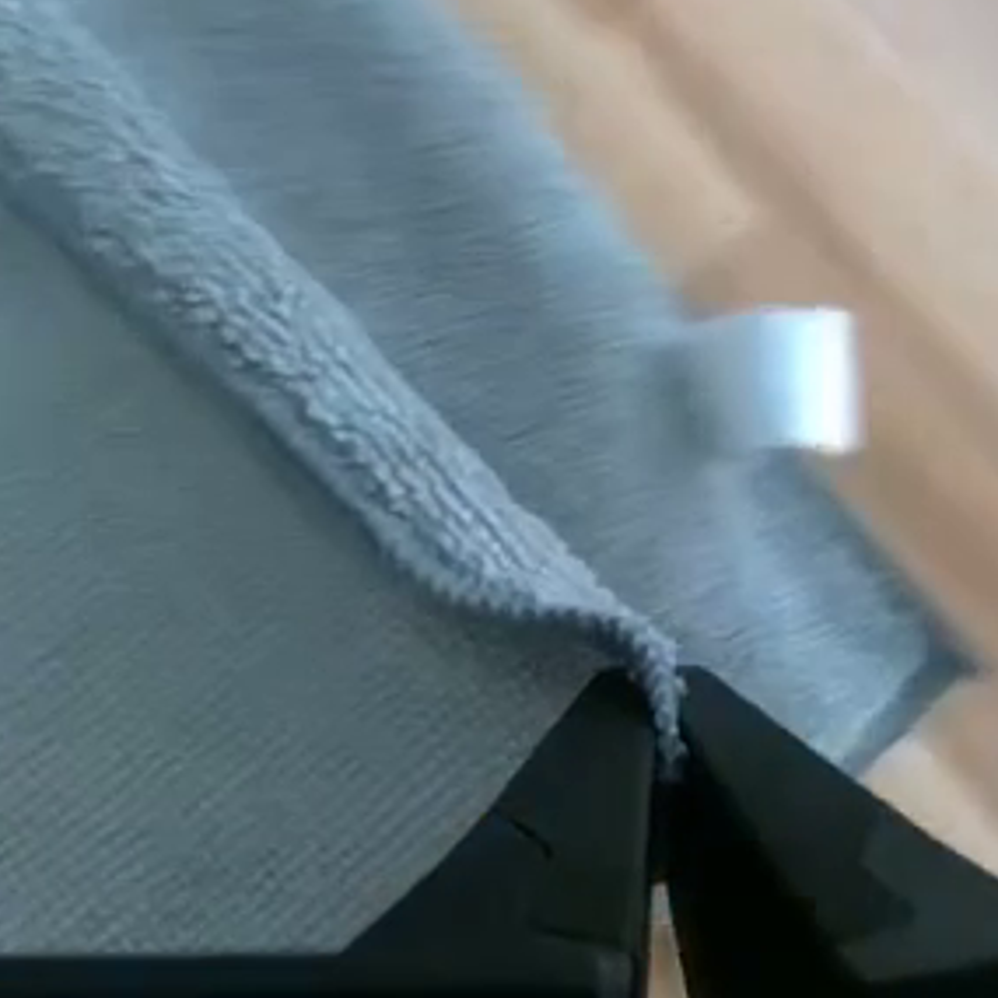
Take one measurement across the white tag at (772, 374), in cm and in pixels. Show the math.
True span ≈ 2.3 cm
Edges: (772, 309), (772, 446)
Span in pixels = 446 - 309 = 137 px
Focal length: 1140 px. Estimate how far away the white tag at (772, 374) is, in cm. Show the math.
Depth = focal length · true span / span in pixels = 1140 · 2.3 / 137 = 19.1 cm
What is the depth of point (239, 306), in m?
0.165
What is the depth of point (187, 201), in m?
0.170
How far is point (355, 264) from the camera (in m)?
0.177
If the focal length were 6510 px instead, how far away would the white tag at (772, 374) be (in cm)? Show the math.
Depth = focal length · true span / span in pixels = 6510 · 2.3 / 137 = 109.3 cm
